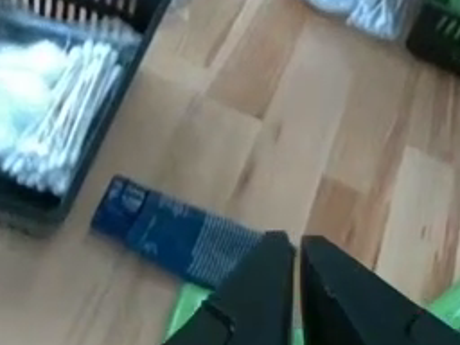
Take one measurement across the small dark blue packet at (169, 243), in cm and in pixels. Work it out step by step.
Physical size ≈ 3.3 cm
Edge pixels: (160, 267), (186, 203)
Size in the image = √((186 − 160)² + (267 − 203)²) = 69 px
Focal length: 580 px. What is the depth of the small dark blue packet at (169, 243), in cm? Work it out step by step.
Depth = focal length × physical size ÷ size in the image = 580 × 3.3 ÷ 69 = 27.7 cm
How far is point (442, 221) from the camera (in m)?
0.35
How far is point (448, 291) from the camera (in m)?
0.30
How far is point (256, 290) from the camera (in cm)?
8.0
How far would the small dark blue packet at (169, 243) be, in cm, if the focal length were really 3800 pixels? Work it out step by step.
Depth = focal length × physical size ÷ size in the image = 3800 × 3.3 ÷ 69 = 181.7 cm
